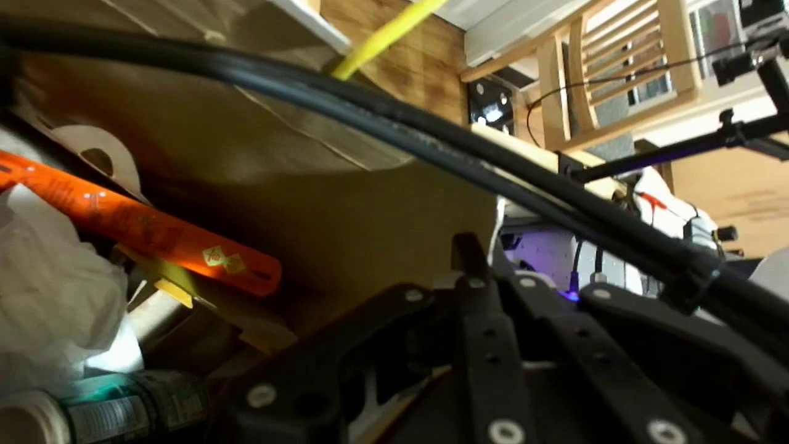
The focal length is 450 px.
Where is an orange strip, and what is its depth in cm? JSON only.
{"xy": [167, 229], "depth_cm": 23.5}
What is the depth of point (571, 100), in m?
1.58
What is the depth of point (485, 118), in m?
1.94
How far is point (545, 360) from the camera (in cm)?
10.5
